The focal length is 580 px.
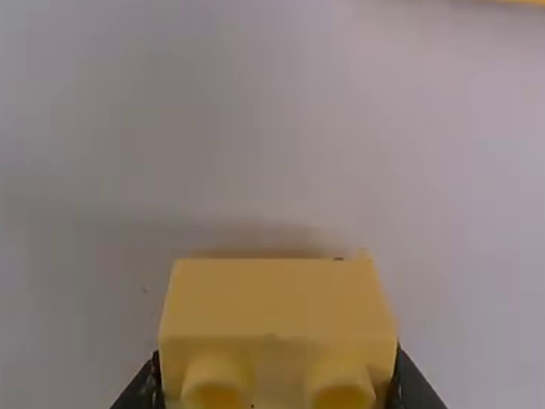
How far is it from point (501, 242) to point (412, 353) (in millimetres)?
27

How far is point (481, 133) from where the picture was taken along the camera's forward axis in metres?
0.098

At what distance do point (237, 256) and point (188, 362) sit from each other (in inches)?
0.92

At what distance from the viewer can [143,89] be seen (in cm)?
8.9

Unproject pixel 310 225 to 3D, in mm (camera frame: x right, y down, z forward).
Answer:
(7, 4, 100)

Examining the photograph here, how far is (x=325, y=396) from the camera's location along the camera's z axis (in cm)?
8.2

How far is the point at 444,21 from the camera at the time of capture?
0.091 metres

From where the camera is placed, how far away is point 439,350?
113 mm

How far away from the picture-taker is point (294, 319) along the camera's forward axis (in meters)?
0.084

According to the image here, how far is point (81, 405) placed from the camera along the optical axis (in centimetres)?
10.8

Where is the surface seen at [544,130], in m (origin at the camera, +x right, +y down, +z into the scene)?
(0.047, -0.013, 0.099)

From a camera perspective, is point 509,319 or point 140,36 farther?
point 509,319

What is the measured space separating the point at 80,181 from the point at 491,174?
70mm

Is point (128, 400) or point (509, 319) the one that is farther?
point (509, 319)

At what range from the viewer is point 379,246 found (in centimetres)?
10.3

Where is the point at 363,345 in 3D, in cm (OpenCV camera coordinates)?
(1.3, 1.9, 8.1)

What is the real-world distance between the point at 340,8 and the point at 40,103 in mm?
49

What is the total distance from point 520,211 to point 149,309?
6.9 centimetres

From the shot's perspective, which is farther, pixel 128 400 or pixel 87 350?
pixel 87 350

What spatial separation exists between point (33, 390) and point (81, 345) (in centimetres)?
1.4

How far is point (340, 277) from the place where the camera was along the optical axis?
9.4 centimetres
